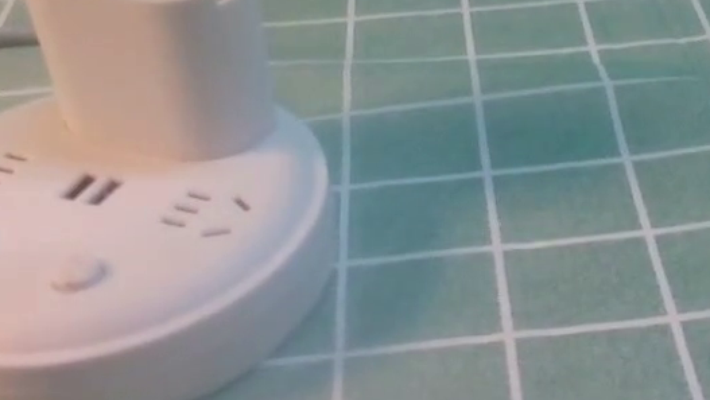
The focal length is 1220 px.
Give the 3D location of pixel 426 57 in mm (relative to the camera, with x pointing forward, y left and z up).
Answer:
(473, -27, 55)

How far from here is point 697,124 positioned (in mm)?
420

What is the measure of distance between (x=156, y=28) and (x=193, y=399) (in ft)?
0.334

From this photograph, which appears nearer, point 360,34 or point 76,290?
point 76,290

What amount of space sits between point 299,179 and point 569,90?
121 millimetres

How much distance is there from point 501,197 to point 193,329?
0.378ft

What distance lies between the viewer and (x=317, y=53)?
0.484m

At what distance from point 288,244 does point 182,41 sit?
65 millimetres

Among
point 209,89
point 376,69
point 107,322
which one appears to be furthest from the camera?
point 376,69

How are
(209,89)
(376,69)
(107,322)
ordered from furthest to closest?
1. (376,69)
2. (209,89)
3. (107,322)

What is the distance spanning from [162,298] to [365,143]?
11.9cm

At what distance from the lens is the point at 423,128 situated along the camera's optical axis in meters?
0.438

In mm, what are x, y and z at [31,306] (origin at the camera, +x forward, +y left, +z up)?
(340, 82, -27)

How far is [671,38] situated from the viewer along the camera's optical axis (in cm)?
46.5

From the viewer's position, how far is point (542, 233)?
38.4 centimetres

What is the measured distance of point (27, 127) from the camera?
409mm

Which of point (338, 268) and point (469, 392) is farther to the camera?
point (338, 268)

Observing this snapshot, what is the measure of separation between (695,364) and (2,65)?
301 millimetres

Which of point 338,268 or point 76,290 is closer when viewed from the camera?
point 76,290

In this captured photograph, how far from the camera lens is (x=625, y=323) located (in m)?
0.349

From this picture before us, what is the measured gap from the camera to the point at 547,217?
1.279 ft

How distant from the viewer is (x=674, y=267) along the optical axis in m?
0.365

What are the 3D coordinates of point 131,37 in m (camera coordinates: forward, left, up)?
(0.358, 0.062, 0.046)
